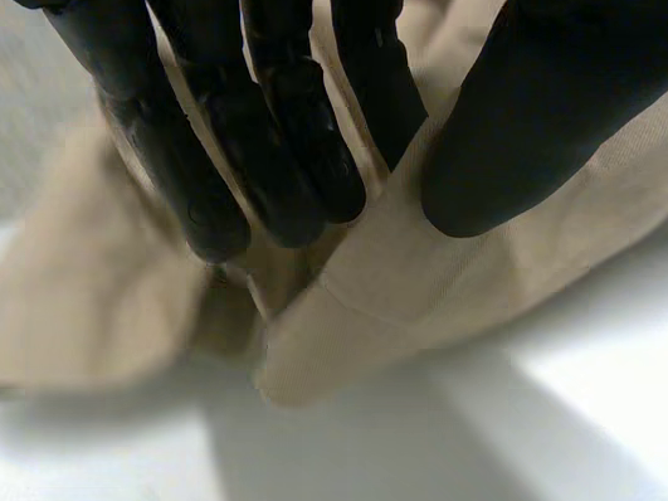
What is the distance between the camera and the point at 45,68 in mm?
586

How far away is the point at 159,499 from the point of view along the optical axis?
0.256 m

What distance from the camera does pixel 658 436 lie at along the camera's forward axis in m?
0.223

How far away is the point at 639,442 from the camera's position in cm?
22.3

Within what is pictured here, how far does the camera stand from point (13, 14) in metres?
0.557

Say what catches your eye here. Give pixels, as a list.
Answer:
- shorts [97, 286]
- tabletop [449, 475]
